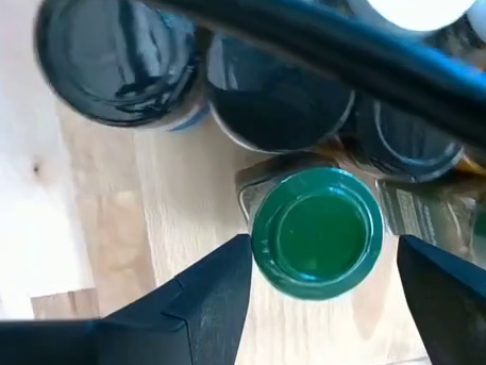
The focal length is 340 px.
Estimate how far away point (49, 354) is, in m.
0.035
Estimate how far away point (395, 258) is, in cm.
23.1
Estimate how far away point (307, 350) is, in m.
0.229
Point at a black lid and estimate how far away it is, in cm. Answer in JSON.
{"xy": [116, 48], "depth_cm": 9.6}
